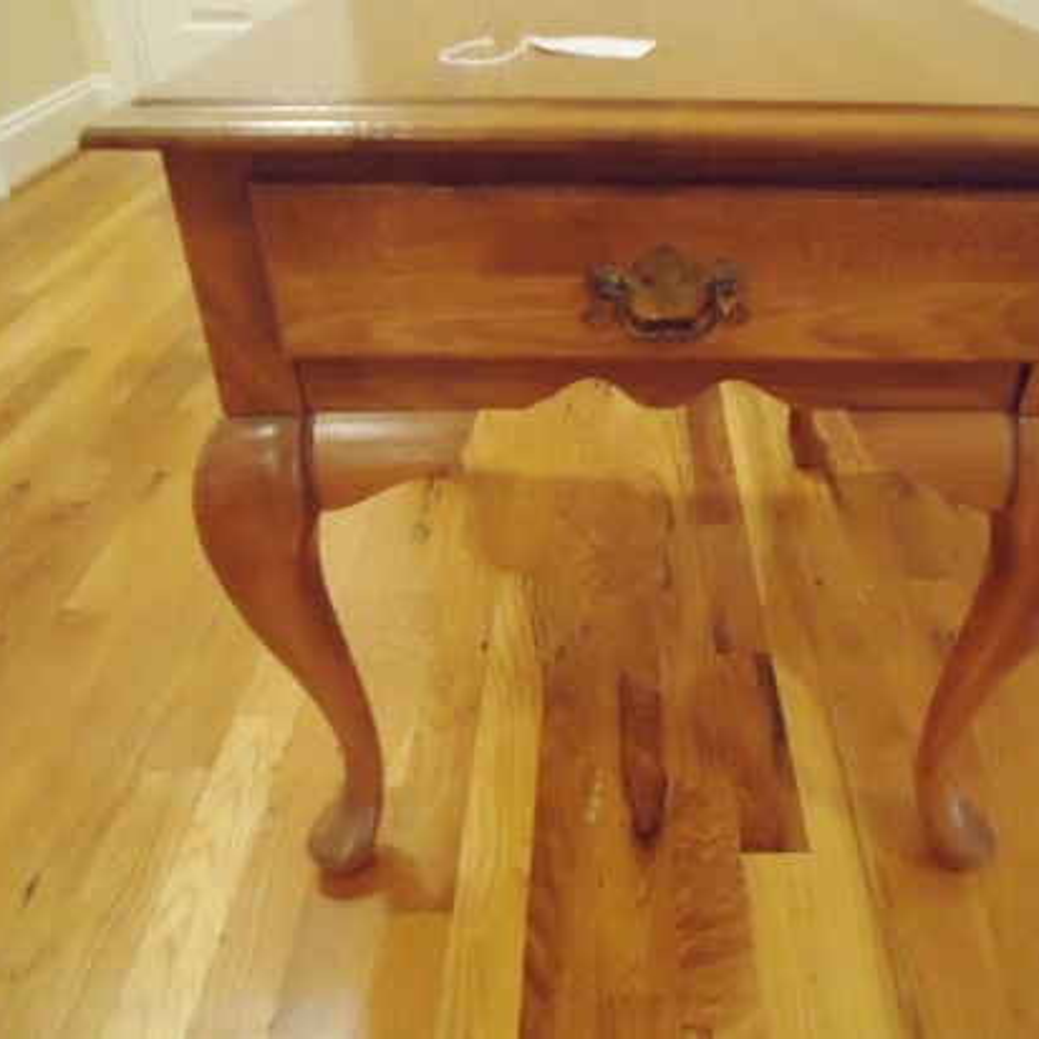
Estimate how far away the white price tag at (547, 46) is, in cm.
65.7
